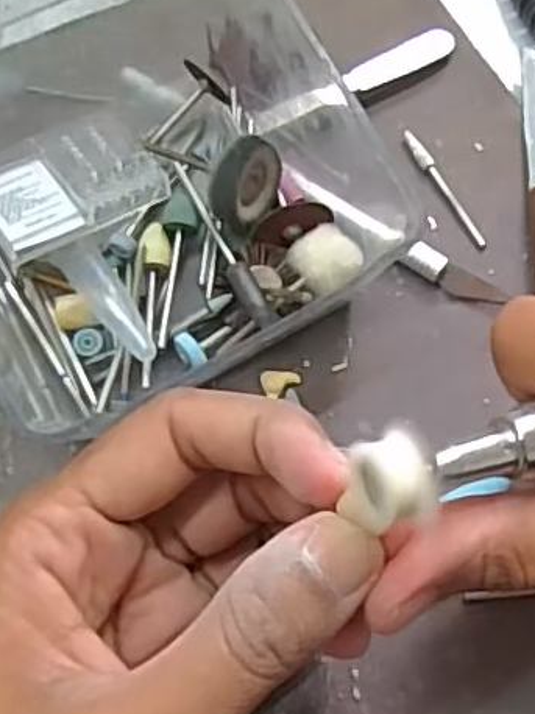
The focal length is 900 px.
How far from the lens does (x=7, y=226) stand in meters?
0.228

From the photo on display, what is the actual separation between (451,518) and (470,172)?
0.129 m

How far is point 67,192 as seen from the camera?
9.22 inches

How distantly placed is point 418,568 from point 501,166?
0.463 feet

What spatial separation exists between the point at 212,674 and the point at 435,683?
3.08 inches

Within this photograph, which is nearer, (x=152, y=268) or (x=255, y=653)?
(x=255, y=653)

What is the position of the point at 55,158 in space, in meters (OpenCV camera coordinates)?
(-0.055, -0.052, 0.238)

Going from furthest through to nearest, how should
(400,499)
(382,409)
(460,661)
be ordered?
(382,409), (460,661), (400,499)

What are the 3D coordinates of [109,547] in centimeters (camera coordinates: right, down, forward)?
(-3.1, 3.8, 18.9)

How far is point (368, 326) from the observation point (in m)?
0.249

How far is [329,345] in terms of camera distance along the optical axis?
0.816 ft

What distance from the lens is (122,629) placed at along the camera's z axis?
0.652ft

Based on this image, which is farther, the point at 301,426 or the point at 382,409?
the point at 382,409

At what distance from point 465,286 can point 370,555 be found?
4.07 inches

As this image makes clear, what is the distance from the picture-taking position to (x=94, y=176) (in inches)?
9.29

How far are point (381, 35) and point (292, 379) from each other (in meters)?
0.117

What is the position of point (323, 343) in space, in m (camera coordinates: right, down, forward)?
(0.016, -0.004, 0.249)

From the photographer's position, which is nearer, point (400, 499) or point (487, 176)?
point (400, 499)

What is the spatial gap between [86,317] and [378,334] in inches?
3.07

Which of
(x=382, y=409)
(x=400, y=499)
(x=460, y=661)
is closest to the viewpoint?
(x=400, y=499)

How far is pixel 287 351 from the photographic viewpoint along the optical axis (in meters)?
0.250

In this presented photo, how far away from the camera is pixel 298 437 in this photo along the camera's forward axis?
0.175 meters

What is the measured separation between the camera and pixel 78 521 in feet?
0.605
